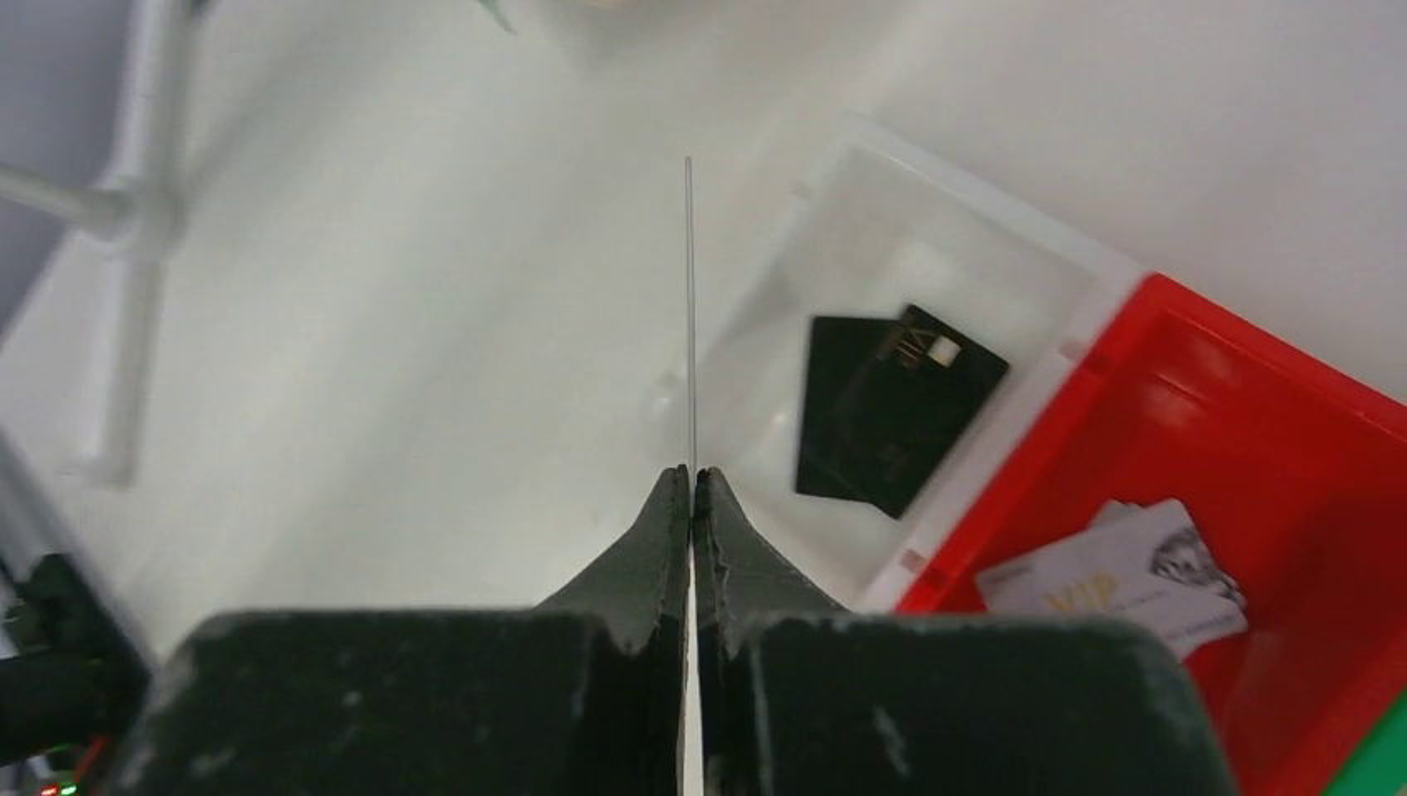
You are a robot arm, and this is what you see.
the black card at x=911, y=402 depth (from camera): 32.2 centimeters
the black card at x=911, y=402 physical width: 5.2 centimeters
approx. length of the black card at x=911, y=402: 8.4 centimeters
